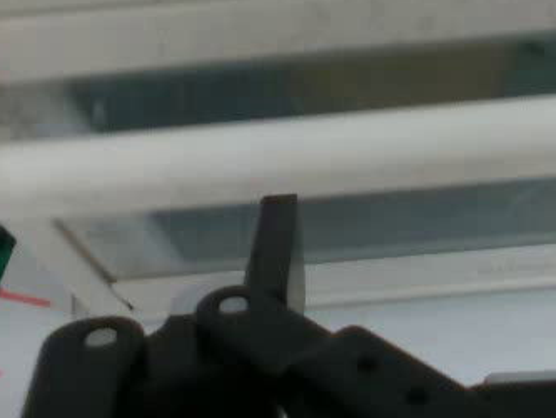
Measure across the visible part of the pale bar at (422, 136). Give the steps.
Physical span ≈ 2.2 cm
Opposite edges: (420, 108), (428, 188)
Span in the image = √((428 − 420)² + (188 − 108)²) = 80 px
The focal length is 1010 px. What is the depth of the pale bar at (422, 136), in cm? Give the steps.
Distance from the camera = focal length × physical span ÷ span in the image = 1010 × 2.2 ÷ 80 = 27.8 cm
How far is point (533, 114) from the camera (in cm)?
26.3
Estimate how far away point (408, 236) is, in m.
0.480
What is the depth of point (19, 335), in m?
0.558
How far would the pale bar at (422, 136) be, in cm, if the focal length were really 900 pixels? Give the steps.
Distance from the camera = focal length × physical span ÷ span in the image = 900 × 2.2 ÷ 80 = 24.8 cm
